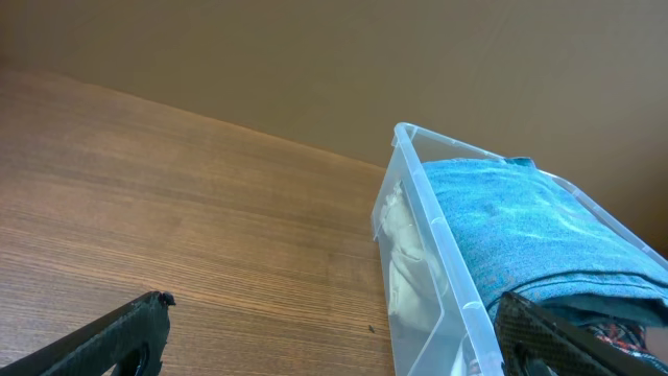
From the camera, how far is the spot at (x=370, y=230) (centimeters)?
44.9 cm from the camera.
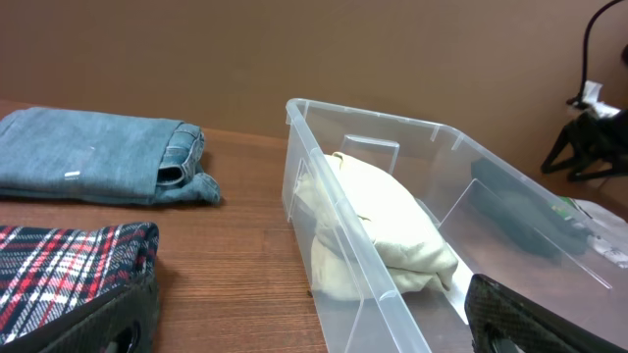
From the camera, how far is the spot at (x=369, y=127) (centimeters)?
45.3 cm from the camera.
